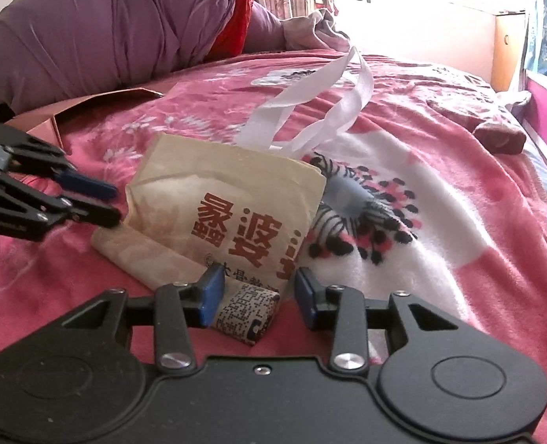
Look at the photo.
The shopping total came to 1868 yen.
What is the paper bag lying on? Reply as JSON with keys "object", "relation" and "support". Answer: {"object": "paper bag", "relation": "on", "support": "patterned bedding"}
Is the bed @ [458, 119] in excess of 16 cm from the lens? Answer: Yes.
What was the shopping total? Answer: 1868 yen
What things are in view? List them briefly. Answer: paper bag, patterned bedding, purple cushion or bedding, gripper
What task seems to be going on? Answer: A gripper seems to be folding or picking up a paper bag on a bed.
